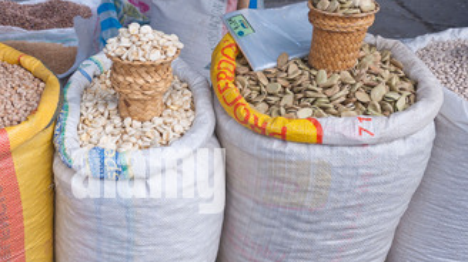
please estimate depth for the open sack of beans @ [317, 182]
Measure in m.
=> 1.38 m
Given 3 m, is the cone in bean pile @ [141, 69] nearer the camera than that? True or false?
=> True
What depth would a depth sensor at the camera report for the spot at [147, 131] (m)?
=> 1.42 m
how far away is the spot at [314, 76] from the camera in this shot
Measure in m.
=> 1.50 m
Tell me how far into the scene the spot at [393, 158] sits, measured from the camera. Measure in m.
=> 1.37 m
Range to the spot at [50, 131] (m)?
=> 1.47 m
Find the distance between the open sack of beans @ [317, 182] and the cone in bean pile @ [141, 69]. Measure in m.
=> 0.35 m
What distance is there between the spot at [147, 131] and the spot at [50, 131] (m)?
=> 0.18 m
